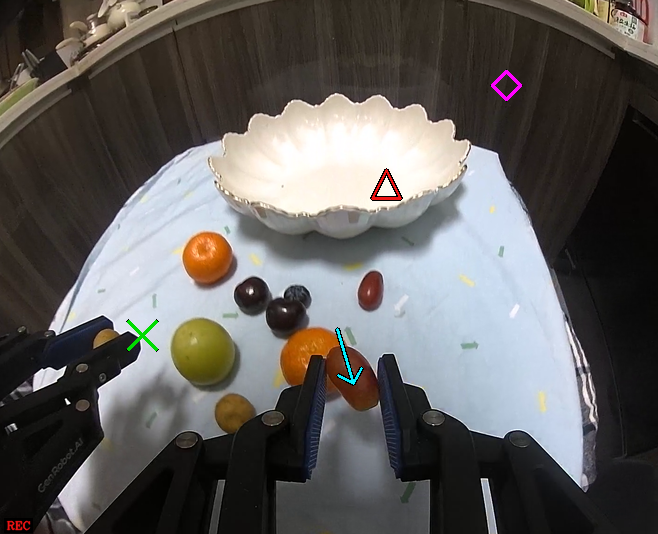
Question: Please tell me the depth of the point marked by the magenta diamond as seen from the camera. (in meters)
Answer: 0.410 m

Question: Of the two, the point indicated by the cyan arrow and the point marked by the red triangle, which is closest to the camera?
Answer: The point indicated by the cyan arrow

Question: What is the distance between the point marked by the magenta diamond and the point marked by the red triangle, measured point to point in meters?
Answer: 0.396 m

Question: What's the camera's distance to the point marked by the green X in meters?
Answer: 0.222 m

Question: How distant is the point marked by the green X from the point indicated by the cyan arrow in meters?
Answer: 0.217 m

